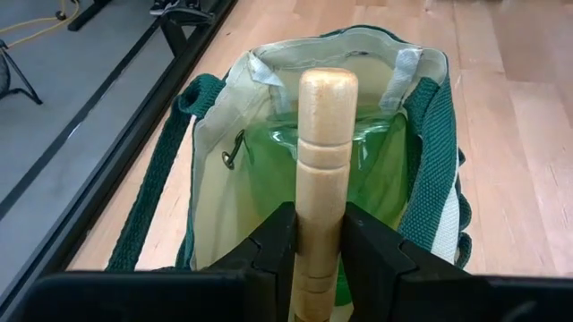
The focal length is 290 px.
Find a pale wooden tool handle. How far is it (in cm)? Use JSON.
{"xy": [329, 84], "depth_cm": 7.8}
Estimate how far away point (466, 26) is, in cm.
39.6
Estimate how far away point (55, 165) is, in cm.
147.3
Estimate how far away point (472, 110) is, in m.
0.31
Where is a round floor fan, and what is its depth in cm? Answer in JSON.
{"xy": [6, 90], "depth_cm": 170.6}
